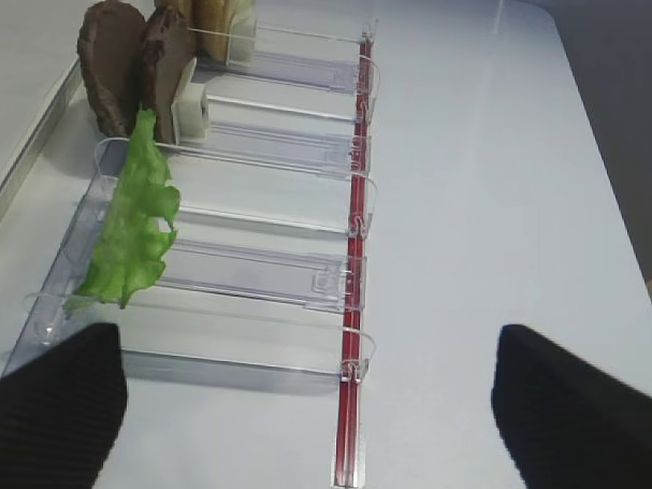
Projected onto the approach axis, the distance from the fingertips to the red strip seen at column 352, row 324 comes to 0.180 metres.
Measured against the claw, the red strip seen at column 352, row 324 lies right.
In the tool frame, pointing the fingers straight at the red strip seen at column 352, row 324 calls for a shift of 0.025 metres right and 0.090 metres down.
